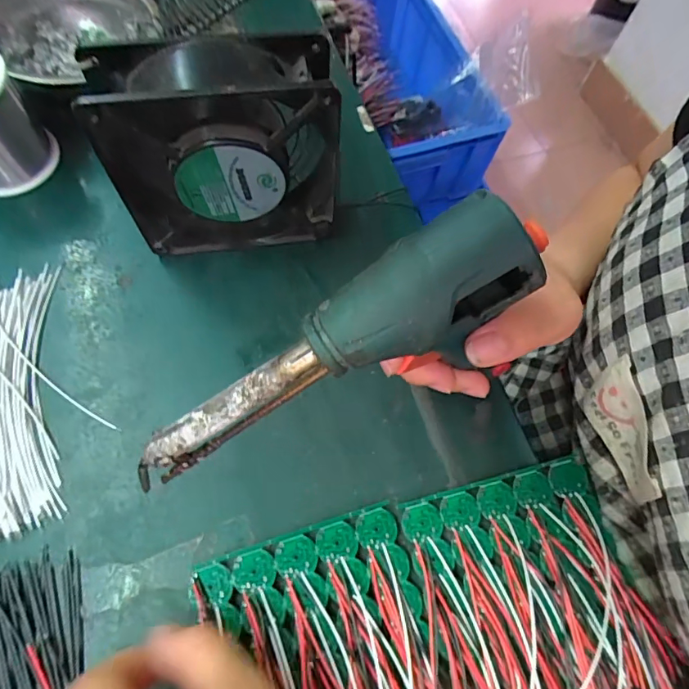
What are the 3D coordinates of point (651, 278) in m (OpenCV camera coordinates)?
(0.130, -0.028, 0.201)

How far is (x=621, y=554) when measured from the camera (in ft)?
0.835

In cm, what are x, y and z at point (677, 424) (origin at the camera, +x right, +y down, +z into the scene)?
(12.6, 3.0, 18.0)

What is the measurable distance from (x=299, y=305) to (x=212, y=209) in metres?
0.078

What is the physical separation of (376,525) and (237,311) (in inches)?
6.07

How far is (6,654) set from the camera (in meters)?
0.218

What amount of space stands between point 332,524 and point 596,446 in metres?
0.143

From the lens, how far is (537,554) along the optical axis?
249 mm

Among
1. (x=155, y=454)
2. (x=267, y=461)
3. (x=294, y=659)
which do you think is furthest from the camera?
(x=267, y=461)

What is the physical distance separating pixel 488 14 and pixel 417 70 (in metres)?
1.723

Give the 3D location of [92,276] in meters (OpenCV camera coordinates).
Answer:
(-0.162, -0.043, 0.304)

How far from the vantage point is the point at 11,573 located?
0.234 metres

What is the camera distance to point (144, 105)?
0.208 metres

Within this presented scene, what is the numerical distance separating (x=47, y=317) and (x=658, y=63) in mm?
1618

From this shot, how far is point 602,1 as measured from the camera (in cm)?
149.3

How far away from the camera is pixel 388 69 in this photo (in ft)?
3.127

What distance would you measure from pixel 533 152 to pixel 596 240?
1492mm

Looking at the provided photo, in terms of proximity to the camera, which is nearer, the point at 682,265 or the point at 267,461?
the point at 682,265

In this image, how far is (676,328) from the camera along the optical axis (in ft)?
0.619

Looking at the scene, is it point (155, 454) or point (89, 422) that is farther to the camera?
point (89, 422)

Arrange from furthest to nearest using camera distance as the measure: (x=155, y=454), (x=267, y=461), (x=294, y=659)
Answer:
1. (x=267, y=461)
2. (x=294, y=659)
3. (x=155, y=454)

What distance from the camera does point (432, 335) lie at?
170 millimetres

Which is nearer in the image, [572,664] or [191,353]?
[572,664]
